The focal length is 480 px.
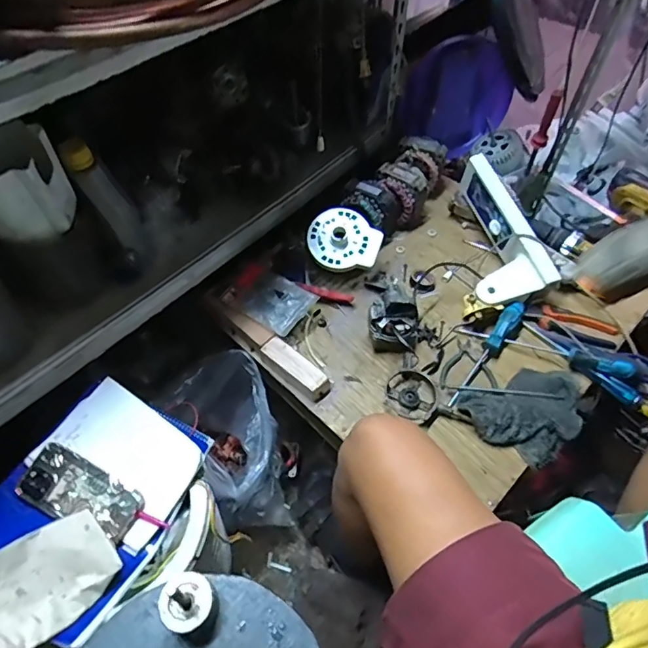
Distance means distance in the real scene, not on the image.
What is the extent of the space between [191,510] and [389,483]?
11.98 inches

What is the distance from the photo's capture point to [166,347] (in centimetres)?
88.8

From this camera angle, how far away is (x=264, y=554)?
0.962 m

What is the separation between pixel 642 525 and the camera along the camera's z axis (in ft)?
1.933

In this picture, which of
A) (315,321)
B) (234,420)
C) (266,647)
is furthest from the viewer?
(234,420)

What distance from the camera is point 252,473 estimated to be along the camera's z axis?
0.765 m

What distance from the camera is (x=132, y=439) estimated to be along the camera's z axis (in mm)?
689

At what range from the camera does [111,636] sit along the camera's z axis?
37.8cm

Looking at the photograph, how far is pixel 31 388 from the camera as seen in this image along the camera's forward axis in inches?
28.31

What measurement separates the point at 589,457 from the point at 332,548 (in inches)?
21.95

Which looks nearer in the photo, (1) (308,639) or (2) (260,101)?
(1) (308,639)

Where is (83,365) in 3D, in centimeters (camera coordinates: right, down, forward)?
(-38.5, 6.7, 76.3)

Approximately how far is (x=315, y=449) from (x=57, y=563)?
58.8cm

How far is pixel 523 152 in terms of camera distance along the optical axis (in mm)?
1137

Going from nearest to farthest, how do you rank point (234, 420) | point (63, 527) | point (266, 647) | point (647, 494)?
point (266, 647) → point (63, 527) → point (647, 494) → point (234, 420)

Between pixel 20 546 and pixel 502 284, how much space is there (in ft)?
2.668

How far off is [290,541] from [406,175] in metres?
0.782

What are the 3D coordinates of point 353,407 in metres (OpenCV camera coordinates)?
(0.049, 0.136, 0.783)

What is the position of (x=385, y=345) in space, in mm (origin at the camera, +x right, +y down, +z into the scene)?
(106, 37, 830)

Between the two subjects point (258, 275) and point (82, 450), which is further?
point (258, 275)

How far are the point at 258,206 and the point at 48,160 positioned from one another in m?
0.383

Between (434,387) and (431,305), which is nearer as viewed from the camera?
(434,387)

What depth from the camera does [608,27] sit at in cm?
82.0
